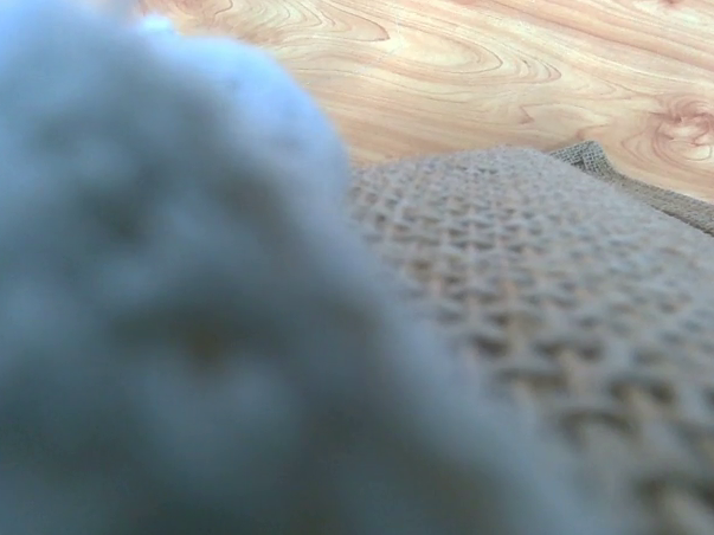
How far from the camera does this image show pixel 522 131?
0.247 meters

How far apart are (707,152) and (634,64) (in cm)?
6.1

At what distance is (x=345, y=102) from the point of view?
0.827 feet

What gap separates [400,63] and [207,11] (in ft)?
0.362

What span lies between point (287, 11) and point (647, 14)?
19.0cm

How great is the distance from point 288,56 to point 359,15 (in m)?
0.044

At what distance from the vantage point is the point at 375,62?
24.9 centimetres

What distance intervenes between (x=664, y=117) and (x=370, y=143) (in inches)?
6.21

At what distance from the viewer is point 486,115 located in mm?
248

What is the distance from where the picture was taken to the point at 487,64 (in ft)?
0.804

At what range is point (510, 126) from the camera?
0.811ft

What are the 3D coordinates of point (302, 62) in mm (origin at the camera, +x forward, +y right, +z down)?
(252, -30, -112)

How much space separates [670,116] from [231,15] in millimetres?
243

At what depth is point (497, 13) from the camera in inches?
9.52

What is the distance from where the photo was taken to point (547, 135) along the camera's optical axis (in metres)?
0.246

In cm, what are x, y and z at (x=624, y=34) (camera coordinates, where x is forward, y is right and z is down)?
(23.8, 14.1, -12.2)

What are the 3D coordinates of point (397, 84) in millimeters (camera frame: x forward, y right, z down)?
(249, 22, -99)

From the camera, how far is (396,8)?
9.67 inches
